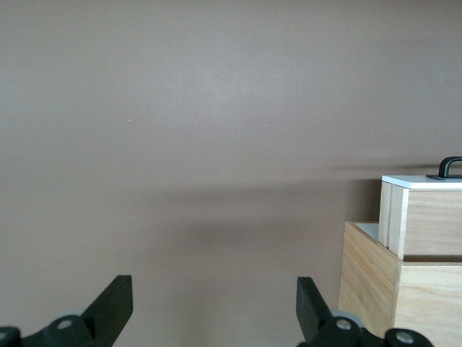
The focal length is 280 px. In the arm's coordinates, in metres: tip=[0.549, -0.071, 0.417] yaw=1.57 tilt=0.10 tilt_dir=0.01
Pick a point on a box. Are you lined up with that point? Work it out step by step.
Box: pixel (376, 288)
Going straight down, the gripper lands at: (228, 166)
Offset right in the picture ≈ 0.260 m
Offset up in the picture ≈ -0.200 m
Picture right, in the arm's axes = (cos(yaw), sin(yaw)) = (cos(1.57), sin(1.57)) = (0.001, 1.000)
Picture up, in the arm's axes = (-sin(yaw), cos(yaw)) = (-1.000, 0.001)
Move = offset right * picture right + offset up * picture up = 0.260 * (0.001, 1.000) + (-0.200) * (-1.000, 0.001) = (0.200, 0.260) m
New position = tip + move = (0.549, -0.071) + (0.200, 0.260) = (0.749, 0.189) m
Distance to move = sqrt(0.200^2 + 0.260^2) = 0.328 m
Lined up (within 0.02 m)? 0.328 >= 0.02, so no
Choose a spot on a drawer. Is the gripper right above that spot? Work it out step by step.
Drawer: pixel (425, 217)
Going straight down, the gripper lands at: (228, 166)
Offset right in the picture ≈ 0.312 m
Offset up in the picture ≈ -0.060 m
Picture right, in the arm's axes = (cos(yaw), sin(yaw)) = (cos(1.57), sin(1.57)) = (0.001, 1.000)
Picture up, in the arm's axes = (-sin(yaw), cos(yaw)) = (-1.000, 0.001)
Move = offset right * picture right + offset up * picture up = 0.312 * (0.001, 1.000) + (-0.060) * (-1.000, 0.001) = (0.060, 0.312) m
New position = tip + move = (0.549, -0.071) + (0.060, 0.312) = (0.609, 0.241) m
Distance to move = sqrt(0.060^2 + 0.312^2) = 0.318 m
Lined up (within 0.02 m)? 0.318 >= 0.02, so no
